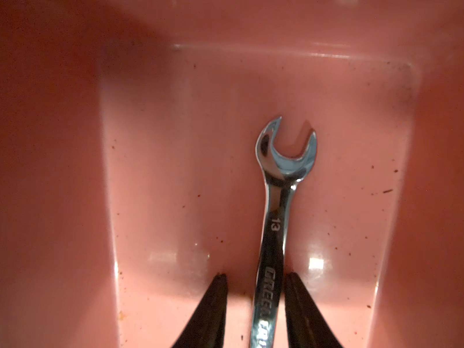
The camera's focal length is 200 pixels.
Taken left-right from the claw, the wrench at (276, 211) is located 0.9 centimetres to the right.
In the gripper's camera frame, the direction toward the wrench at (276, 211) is up.
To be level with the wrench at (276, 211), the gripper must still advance 1.0 centimetres.
